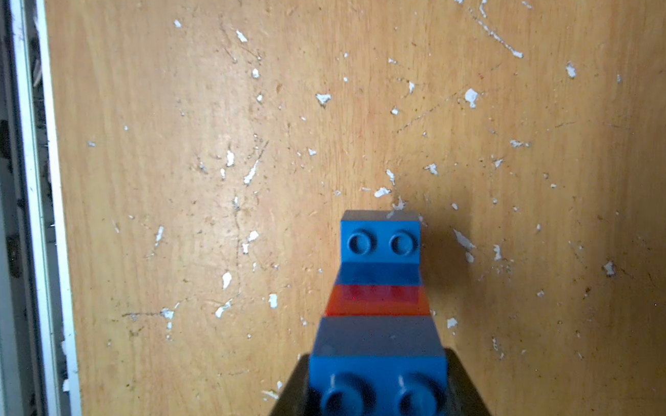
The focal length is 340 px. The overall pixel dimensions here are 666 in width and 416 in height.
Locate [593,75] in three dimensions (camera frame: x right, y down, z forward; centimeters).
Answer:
(13.4, -6.4, 16.0)

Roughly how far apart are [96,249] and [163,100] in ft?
0.305

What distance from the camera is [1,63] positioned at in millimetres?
223

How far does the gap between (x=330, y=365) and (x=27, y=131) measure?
0.254m

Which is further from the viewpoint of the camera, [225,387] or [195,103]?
[225,387]

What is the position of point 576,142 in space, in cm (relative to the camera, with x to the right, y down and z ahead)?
(12.9, -3.2, 16.8)

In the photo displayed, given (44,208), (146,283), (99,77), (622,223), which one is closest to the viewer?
(622,223)

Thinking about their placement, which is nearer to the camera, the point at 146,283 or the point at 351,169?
the point at 351,169

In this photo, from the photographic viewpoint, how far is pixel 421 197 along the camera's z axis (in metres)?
0.185

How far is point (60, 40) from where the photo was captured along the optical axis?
198 millimetres

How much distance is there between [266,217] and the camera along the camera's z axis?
201 mm

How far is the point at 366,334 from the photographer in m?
0.087

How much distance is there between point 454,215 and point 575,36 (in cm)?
10.5

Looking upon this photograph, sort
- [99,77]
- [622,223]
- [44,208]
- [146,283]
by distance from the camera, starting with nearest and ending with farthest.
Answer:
1. [622,223]
2. [99,77]
3. [146,283]
4. [44,208]

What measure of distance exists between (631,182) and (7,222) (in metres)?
0.368

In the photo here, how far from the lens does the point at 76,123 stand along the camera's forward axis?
0.206 m

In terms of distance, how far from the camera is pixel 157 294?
0.724ft

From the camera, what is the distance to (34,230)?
0.244 m

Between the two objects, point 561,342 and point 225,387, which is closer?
point 561,342

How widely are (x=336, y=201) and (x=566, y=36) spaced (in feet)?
0.471

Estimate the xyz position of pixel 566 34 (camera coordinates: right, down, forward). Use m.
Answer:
(0.119, -0.083, 0.158)

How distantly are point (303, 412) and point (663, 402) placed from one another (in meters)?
0.233

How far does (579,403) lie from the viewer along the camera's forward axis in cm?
19.6
